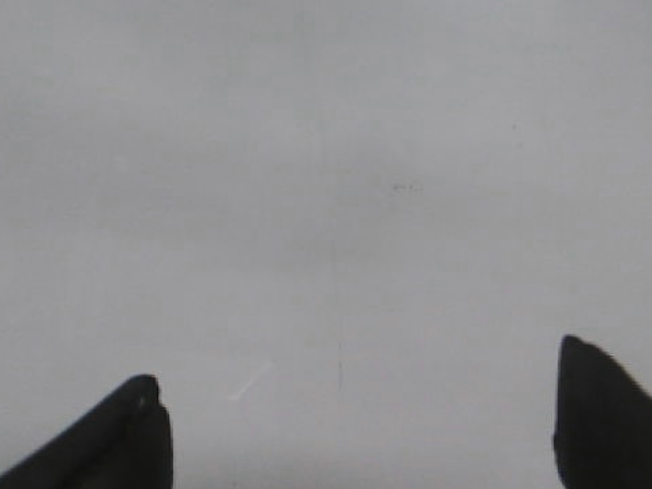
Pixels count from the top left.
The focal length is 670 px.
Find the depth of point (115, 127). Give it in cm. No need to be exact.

Close to 30 centimeters.

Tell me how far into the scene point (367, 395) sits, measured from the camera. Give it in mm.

It's roughly 329 millimeters from the lens.

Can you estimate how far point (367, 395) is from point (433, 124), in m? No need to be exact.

About 0.14 meters, straight-line.

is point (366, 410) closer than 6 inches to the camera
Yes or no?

no

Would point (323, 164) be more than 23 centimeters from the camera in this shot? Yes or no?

yes

